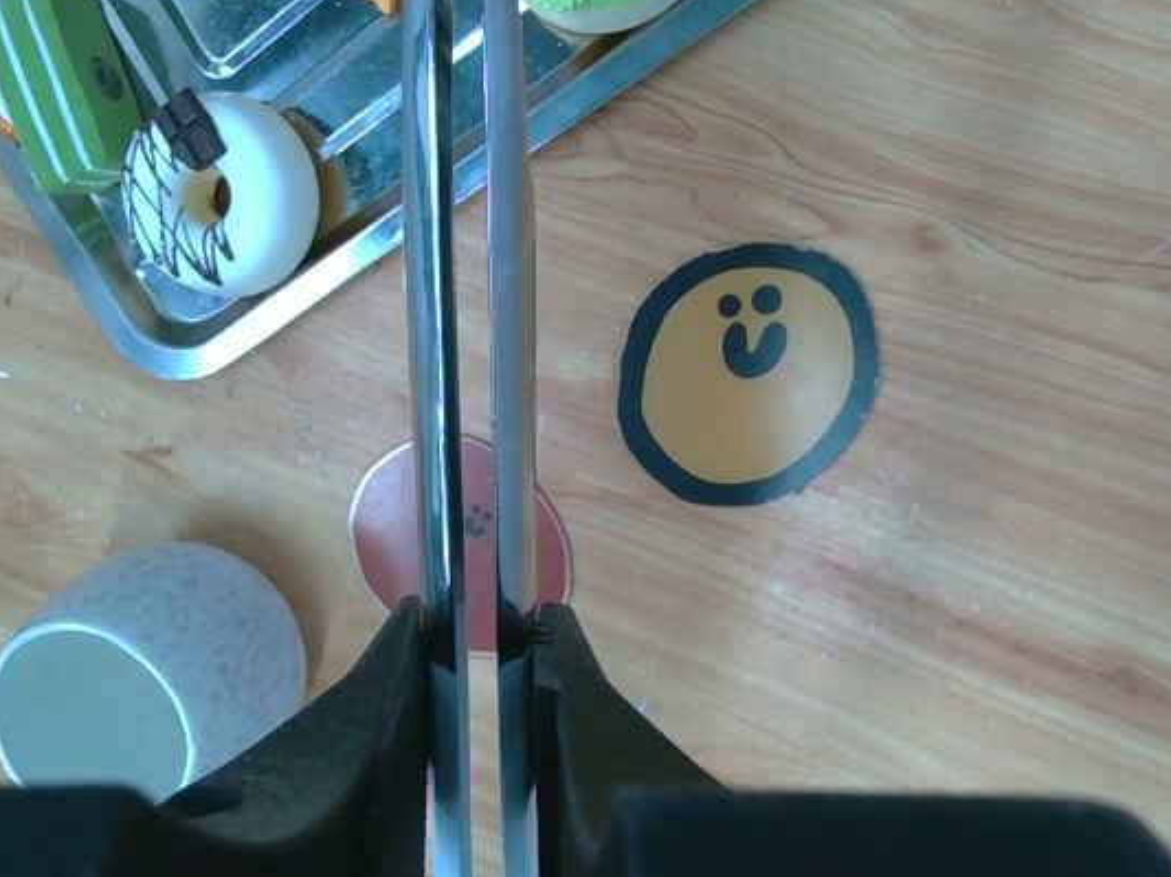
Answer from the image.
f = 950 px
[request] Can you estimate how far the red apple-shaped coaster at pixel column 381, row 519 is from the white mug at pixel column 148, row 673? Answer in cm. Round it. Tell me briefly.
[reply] That's roughly 10 centimetres.
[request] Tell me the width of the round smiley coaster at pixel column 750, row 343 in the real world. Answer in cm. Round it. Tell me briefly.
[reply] About 8 centimetres, judging by the image.
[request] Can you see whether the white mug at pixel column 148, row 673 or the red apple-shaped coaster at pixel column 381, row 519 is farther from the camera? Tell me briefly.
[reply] The red apple-shaped coaster is deeper.
